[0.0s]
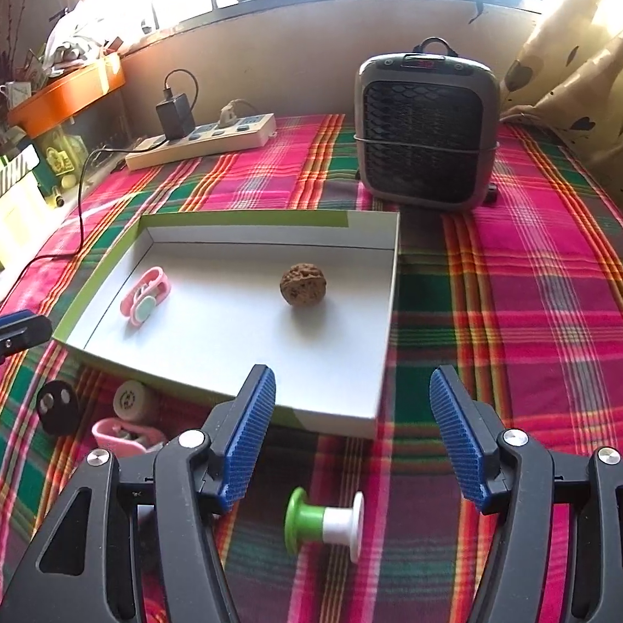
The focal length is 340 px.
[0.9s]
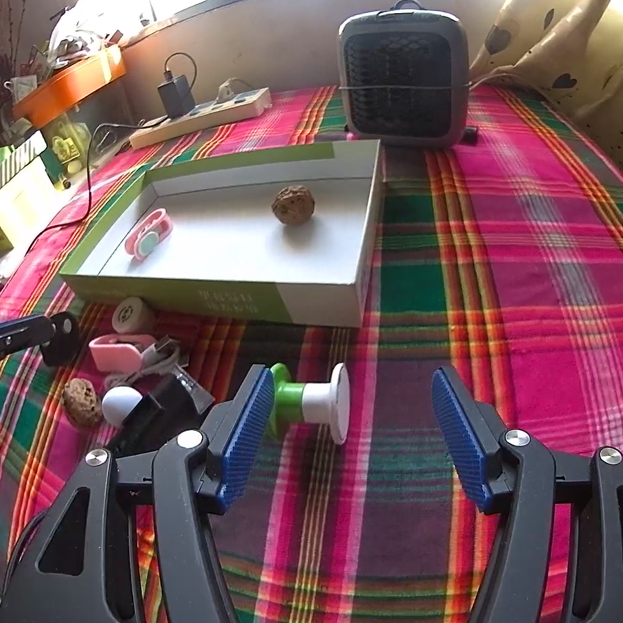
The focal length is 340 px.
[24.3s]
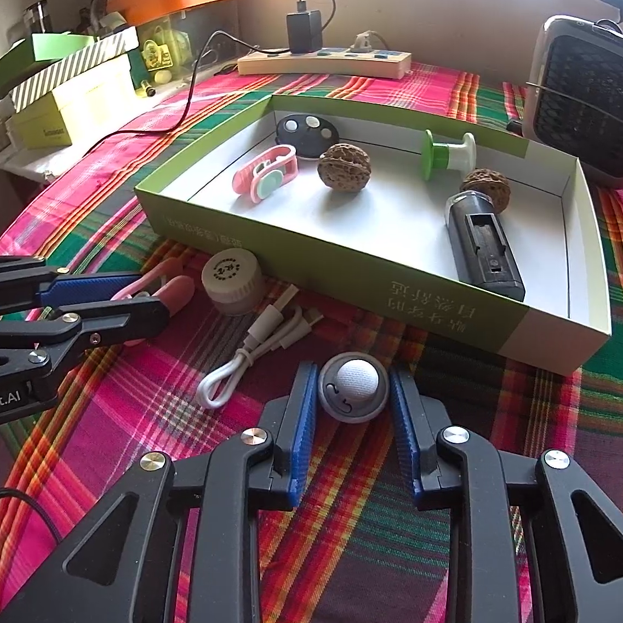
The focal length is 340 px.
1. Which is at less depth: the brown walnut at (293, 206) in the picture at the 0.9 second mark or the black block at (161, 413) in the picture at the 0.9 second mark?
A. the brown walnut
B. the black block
B.
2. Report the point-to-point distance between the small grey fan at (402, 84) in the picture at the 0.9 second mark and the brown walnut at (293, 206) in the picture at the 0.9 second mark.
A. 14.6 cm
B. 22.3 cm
A.
